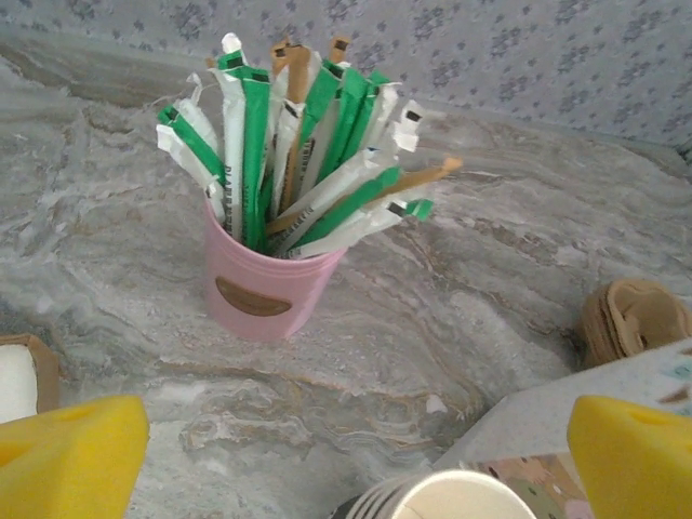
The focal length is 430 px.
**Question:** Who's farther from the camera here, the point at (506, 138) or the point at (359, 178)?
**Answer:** The point at (506, 138).

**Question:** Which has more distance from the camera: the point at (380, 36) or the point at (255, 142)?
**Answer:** The point at (380, 36).

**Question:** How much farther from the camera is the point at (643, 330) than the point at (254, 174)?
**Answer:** Around 0.216 m.

